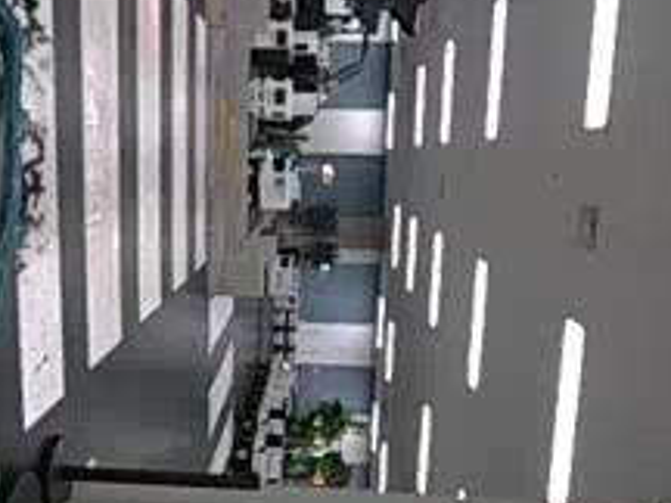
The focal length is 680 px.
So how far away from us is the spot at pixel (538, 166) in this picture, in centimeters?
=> Somewhere near 516.7cm.
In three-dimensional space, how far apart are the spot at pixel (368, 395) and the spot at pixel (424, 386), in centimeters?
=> It's about 415.2cm.
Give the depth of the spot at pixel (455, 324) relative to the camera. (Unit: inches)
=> Its depth is about 300.0in.
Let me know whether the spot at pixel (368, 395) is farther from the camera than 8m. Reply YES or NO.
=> YES
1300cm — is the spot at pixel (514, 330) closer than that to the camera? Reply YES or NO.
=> YES
